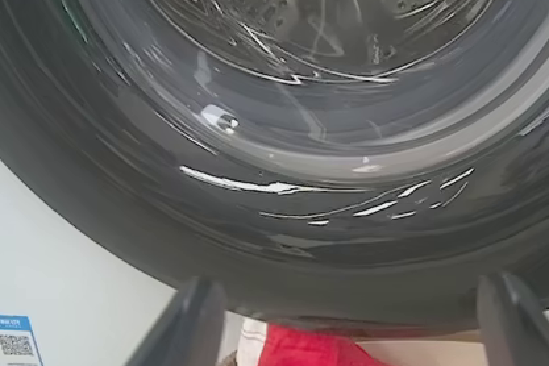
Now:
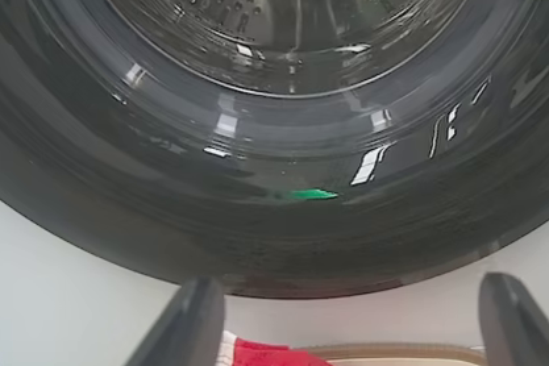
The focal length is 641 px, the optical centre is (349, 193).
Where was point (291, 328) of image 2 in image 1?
hidden
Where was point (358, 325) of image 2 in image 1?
hidden
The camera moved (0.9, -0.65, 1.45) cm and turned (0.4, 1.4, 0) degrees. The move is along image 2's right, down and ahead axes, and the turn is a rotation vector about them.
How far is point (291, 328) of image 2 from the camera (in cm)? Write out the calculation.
Same point in image 1: hidden, so can't triangulate
Estimated depth ≈ 51.5 cm
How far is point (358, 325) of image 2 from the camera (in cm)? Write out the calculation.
Same point in image 1: hidden, so can't triangulate
Estimated depth ≈ 51.9 cm
